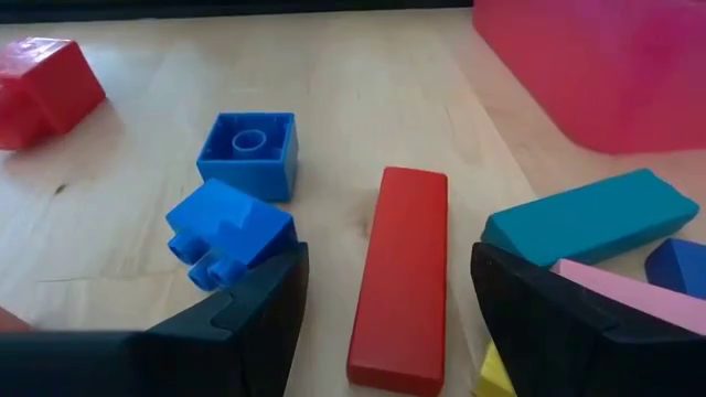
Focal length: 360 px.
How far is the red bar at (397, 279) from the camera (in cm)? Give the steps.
Physical span ~ 2.4 cm
Opposite edges: (363, 275), (445, 286)
Span in the image = sqrt((445 - 363)**2 + (286 - 275)**2) = 83 px
Distance = focal length * physical span / span in the image = 360 * 2.4 / 83 = 10.4 cm
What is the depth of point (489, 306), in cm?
9.4
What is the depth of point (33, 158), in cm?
16.2
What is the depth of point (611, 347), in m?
0.06
